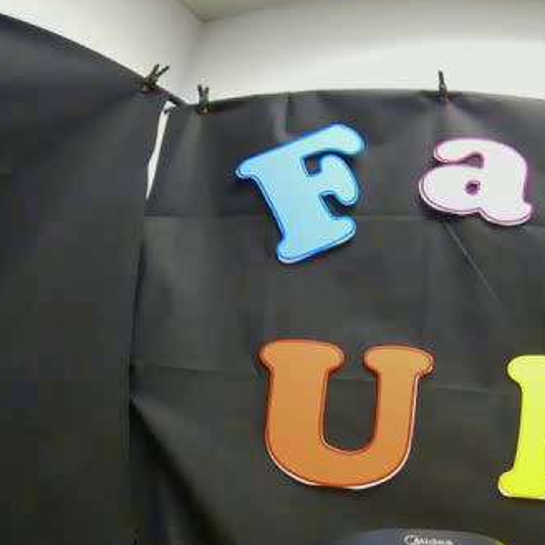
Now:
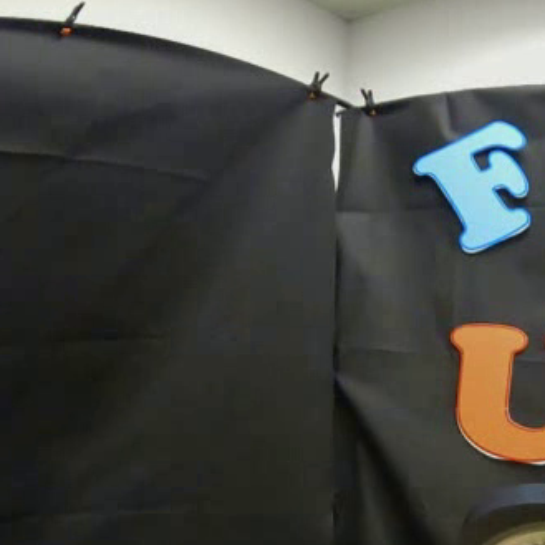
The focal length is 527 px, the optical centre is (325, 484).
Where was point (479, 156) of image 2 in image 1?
[310, 160]
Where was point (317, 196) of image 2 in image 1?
[127, 197]
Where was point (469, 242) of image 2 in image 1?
[287, 252]
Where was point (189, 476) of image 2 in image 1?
out of view
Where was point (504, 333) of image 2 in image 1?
[319, 350]
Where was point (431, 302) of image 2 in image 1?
[239, 316]
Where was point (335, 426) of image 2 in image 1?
[132, 452]
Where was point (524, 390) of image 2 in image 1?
[339, 410]
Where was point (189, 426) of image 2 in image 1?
out of view
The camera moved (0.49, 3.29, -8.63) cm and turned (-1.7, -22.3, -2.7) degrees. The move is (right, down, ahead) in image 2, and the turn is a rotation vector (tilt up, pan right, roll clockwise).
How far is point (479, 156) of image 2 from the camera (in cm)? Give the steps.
In image 1: (310, 160)
Lens distortion: too large to triangulate
Depth ≈ 88.2 cm
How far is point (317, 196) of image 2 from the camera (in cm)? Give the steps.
In image 1: (127, 197)
Lens distortion: too large to triangulate
Depth ≈ 98.8 cm
